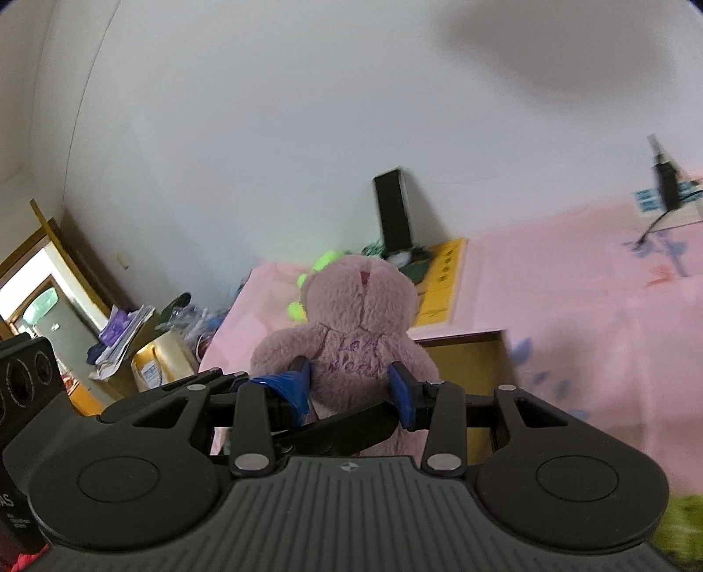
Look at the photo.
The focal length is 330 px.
Going by depth from the camera, is the cluttered shelf at pixel (132,335) the nearer one relative to the spot at pixel (360,539)? Write 1 for yes and 0 for no.

0

Which is more close to camera, the spot at pixel (120,248) or the spot at pixel (197,255)?

The spot at pixel (197,255)

How far is the spot at pixel (452,216) from where the picture was taken?

62.5 cm

what is the distance from camera to the spot at pixel (134,270) minus the distance to the spot at pixel (318,176)

71.4 cm

